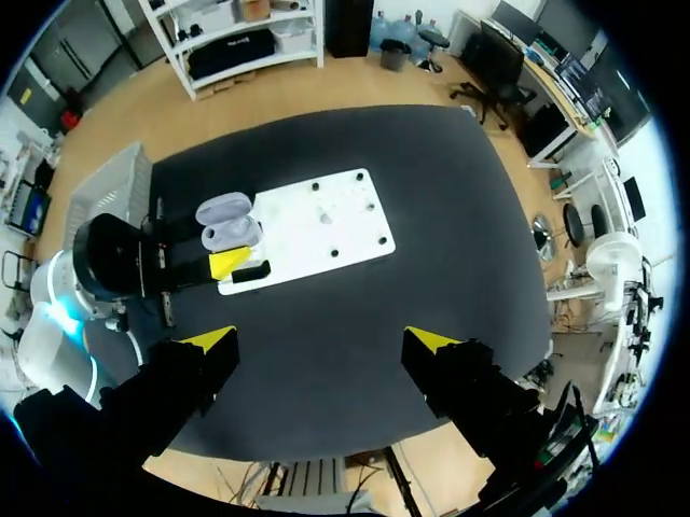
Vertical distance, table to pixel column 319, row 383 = 0.0 cm
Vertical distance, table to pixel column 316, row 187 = 1.6 cm
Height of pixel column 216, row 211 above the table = 20.1 cm
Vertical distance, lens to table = 35.7 cm
